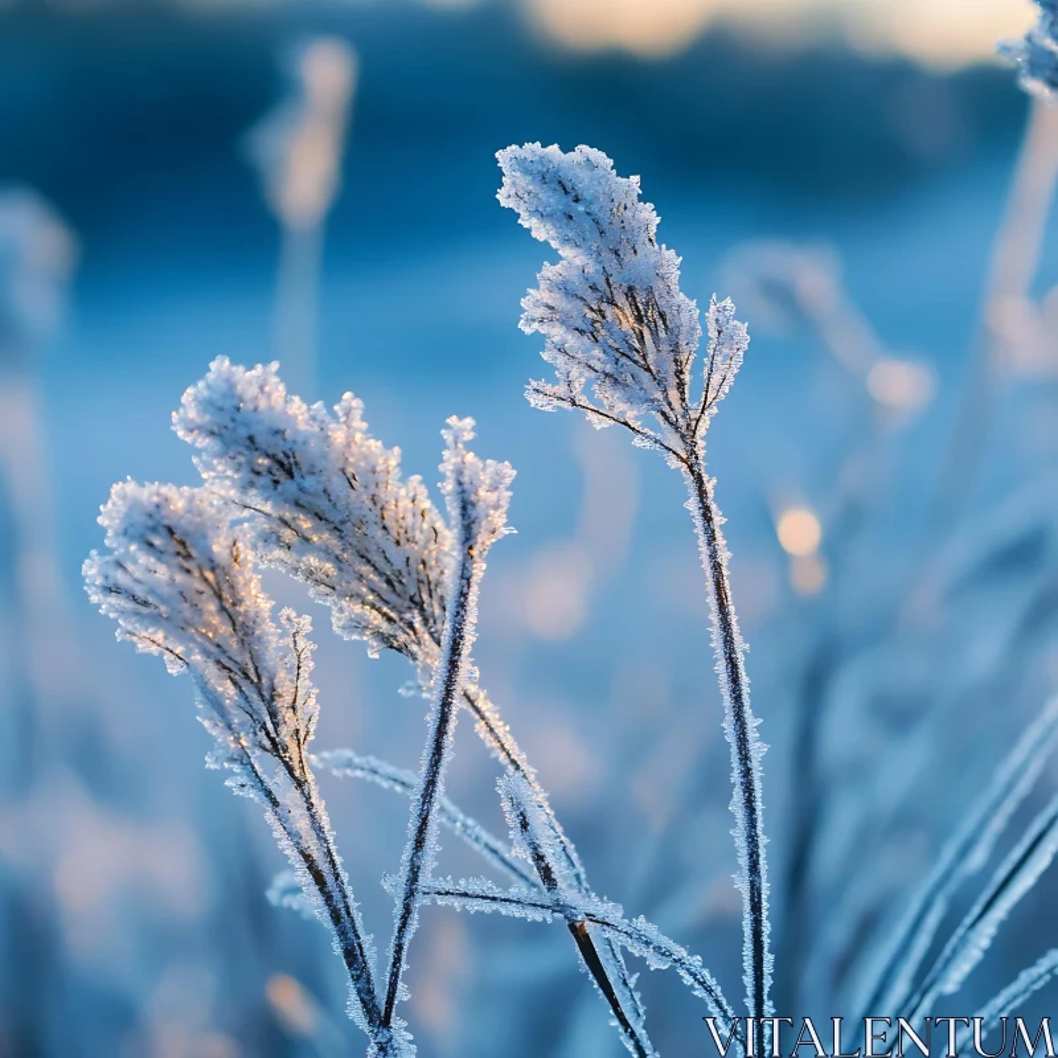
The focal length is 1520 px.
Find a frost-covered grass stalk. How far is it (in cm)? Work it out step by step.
Location: (364, 558)
Opposite edges: (221, 357), (650, 1050)
Apparent size = √((650 - 221)² + (1050 - 357)²) = 815 px
Actual size ≈ 16.0 cm
Depth = focal length × actual size / apparent size = 1520 × 16.0 / 815 = 29.8 cm
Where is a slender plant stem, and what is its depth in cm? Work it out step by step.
Location: (434, 758)
Opposite edges: (386, 1024), (466, 496)
Apparent size = √((466 - 386)² + (1024 - 496)²) = 534 px
Actual size ≈ 10.5 cm
Depth = focal length × actual size / apparent size = 1520 × 10.5 / 534 = 29.9 cm
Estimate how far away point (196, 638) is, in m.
0.295
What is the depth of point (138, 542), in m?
0.286
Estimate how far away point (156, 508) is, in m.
0.288
